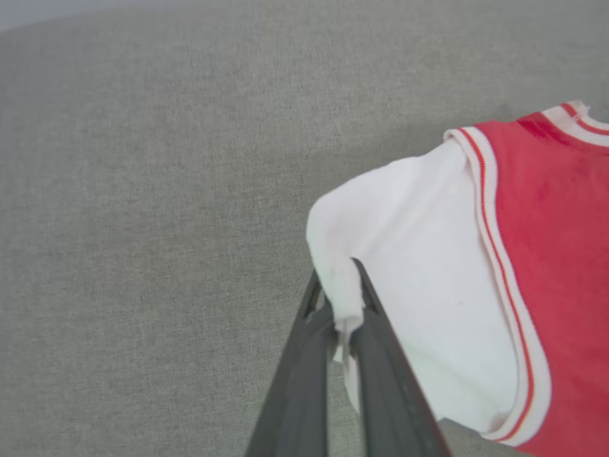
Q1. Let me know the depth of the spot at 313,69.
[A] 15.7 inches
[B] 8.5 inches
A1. B

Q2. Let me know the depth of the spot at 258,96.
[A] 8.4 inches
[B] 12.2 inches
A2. A

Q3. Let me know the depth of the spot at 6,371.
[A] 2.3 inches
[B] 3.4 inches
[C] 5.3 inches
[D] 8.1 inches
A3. D

